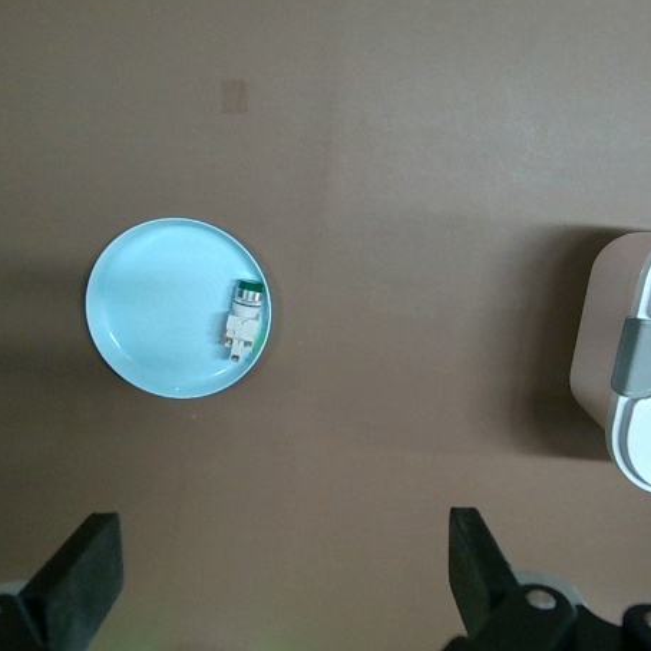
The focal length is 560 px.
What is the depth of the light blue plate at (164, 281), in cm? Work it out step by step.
Actual size ≈ 18.6 cm
Edges: (86, 308), (270, 308)
Size in the image = 270 − 86 = 184 px
Depth = focal length × actual size / size in the image = 560 × 18.6 / 184 = 56.6 cm
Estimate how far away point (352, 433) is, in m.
0.61
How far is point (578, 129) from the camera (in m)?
0.55
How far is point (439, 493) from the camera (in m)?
0.63
